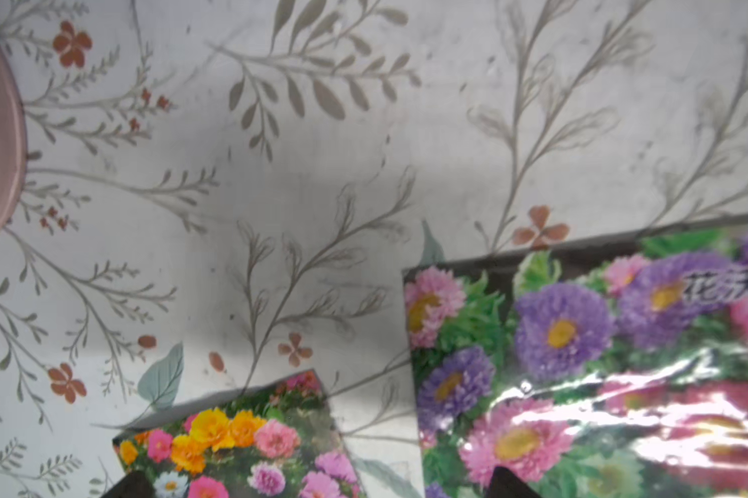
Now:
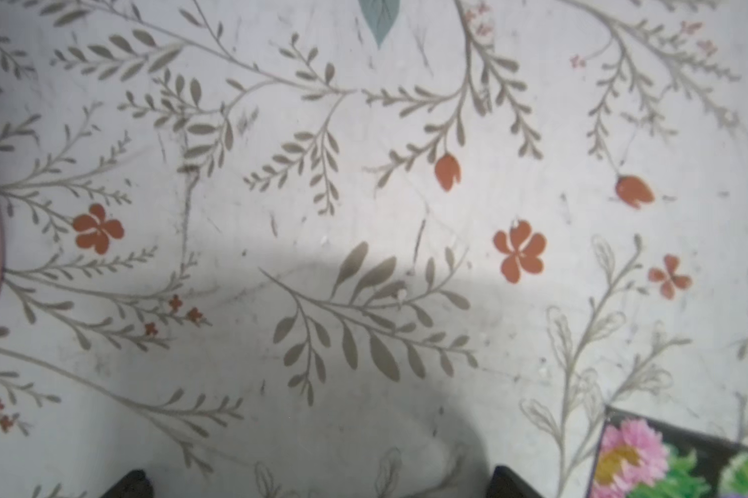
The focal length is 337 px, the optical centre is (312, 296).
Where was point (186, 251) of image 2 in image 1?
[141, 43]
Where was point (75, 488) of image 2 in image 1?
[118, 261]
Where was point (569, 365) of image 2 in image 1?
[523, 56]
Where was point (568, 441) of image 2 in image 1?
[522, 142]
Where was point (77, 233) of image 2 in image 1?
[59, 55]
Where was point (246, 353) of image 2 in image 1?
[210, 126]
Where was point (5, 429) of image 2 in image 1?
[63, 228]
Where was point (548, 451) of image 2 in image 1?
[499, 157]
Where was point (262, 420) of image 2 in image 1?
[234, 183]
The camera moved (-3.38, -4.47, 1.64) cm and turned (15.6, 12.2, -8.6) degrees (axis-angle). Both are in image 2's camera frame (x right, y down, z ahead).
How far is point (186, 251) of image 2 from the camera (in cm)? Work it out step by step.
Match in image 1: (141, 43)
Lens distortion: small, but non-square pixels can throw off triangulation
Estimated depth ~ 10.2 cm
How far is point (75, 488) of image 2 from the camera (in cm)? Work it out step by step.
Match in image 1: (118, 261)
Lens distortion: small, but non-square pixels can throw off triangulation
Estimated depth ~ 9.8 cm
